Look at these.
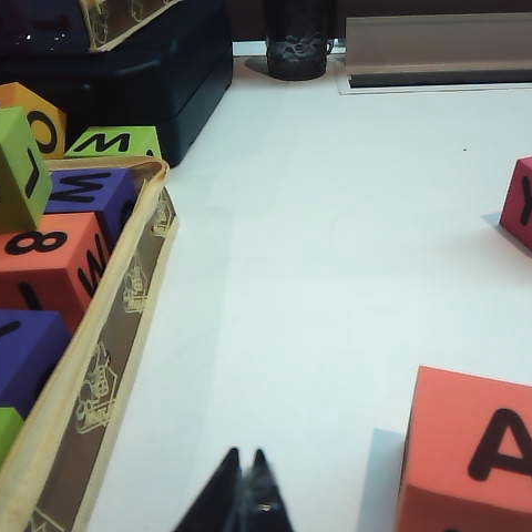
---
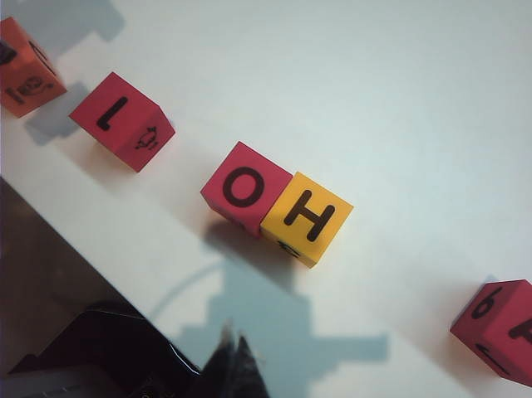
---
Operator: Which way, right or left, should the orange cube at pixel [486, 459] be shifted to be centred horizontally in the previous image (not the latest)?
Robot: left
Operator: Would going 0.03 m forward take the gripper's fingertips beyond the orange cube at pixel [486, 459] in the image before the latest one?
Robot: no
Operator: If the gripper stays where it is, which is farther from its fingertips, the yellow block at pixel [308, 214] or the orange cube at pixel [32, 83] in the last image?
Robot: the orange cube
